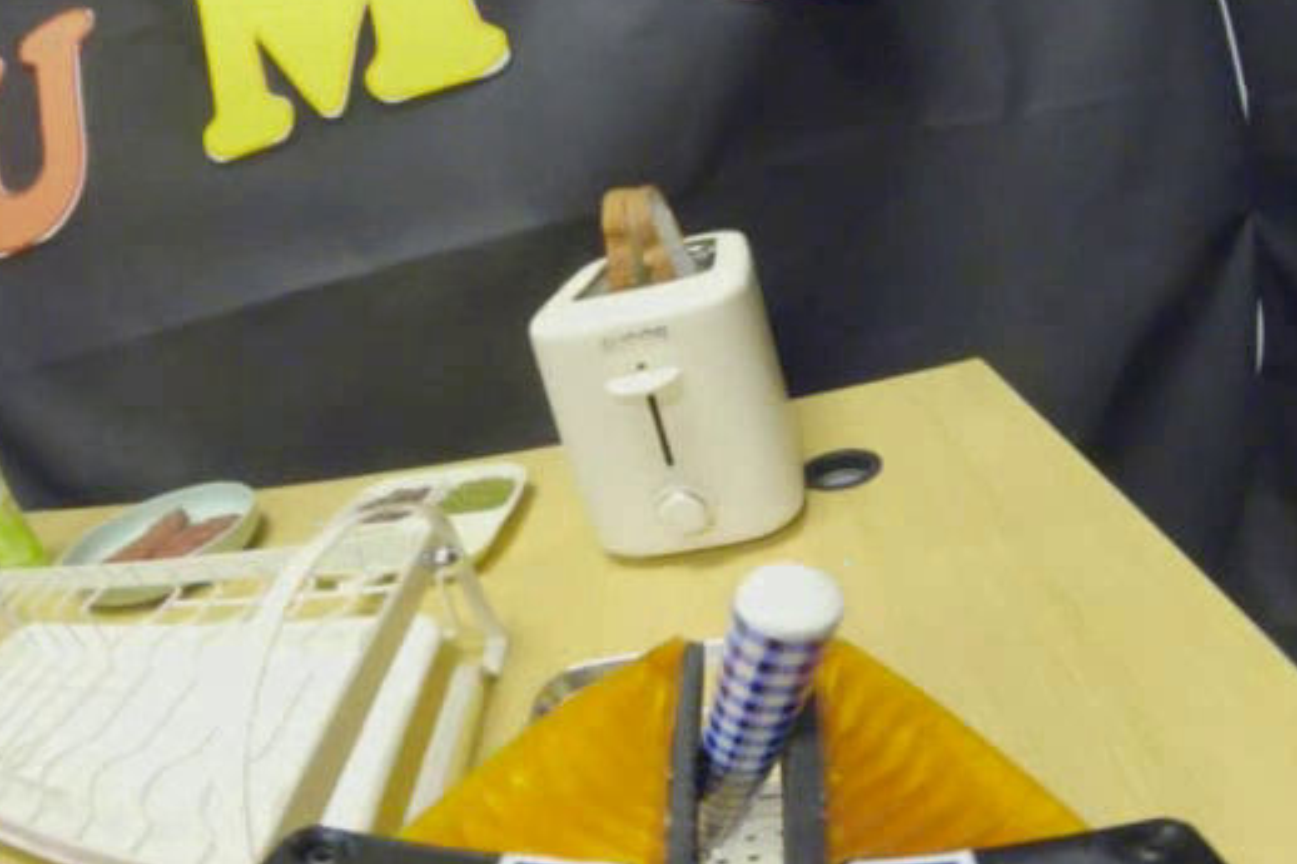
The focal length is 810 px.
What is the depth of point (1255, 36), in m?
0.597
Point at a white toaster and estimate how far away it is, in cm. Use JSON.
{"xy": [652, 351], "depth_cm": 38.0}
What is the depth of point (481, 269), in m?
0.710
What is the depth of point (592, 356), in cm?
38.5
